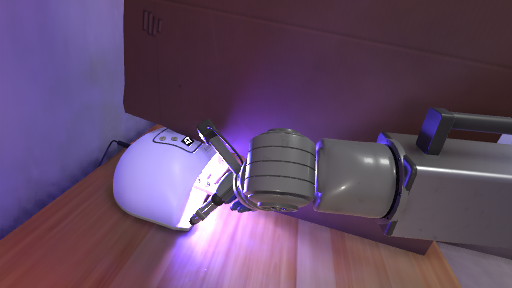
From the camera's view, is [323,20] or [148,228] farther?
[148,228]

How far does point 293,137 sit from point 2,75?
394mm

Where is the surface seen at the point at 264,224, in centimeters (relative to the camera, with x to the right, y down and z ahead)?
(1.6, 14.8, 49.9)

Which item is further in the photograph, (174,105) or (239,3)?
(174,105)

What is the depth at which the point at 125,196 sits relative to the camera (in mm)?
453

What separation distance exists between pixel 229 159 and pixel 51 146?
34.6 centimetres

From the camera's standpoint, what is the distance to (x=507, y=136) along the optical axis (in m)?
1.361

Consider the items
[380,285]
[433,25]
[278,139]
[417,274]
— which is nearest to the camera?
[278,139]

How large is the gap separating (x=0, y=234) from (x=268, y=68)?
0.475 meters

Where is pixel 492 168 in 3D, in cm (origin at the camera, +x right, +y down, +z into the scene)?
(19.7, 2.0, 22.7)

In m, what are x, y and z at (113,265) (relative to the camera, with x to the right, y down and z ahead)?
(-0.198, 0.169, 0.378)

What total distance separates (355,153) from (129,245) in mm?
358

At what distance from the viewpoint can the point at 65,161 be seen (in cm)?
50.2

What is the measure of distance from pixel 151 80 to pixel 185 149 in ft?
0.445

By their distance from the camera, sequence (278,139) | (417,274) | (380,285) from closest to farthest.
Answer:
(278,139) < (380,285) < (417,274)

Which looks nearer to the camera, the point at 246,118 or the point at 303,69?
the point at 303,69

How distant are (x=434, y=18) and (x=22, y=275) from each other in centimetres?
62.0

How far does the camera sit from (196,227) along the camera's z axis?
18.32 inches

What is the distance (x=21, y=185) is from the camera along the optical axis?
0.423 metres

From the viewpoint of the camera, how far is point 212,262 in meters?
0.409

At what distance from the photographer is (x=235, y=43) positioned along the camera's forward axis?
0.420m

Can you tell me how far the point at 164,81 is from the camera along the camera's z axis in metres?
0.475

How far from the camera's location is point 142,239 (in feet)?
1.394
